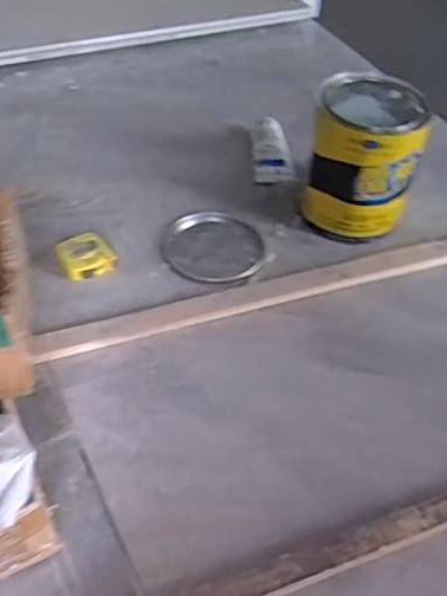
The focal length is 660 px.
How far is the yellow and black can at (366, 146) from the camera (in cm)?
85.6
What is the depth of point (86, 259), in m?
0.815
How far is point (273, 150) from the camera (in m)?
0.996
